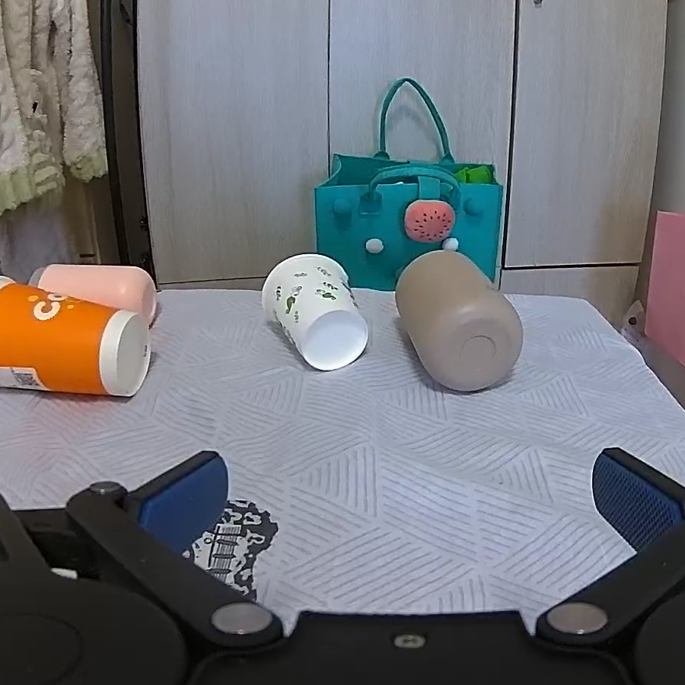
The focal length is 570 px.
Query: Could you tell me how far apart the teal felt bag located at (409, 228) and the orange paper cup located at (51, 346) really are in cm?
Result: 59.5
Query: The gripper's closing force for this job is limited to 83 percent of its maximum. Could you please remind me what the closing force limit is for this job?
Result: The closing force is limited to 83 percent of the gripper's maximum.
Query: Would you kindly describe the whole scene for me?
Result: Several cups lie on their sides on a surface covered with a pale, line-patterned cloth. Behind them, a teal bag stands in front of light wood-toned cabinet doors, with fluffy clothing hanging at the left. The dark gripper with blue pads is visible along the bottom.
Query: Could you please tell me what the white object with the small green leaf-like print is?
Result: A paper cup
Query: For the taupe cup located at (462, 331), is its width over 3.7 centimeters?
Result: yep
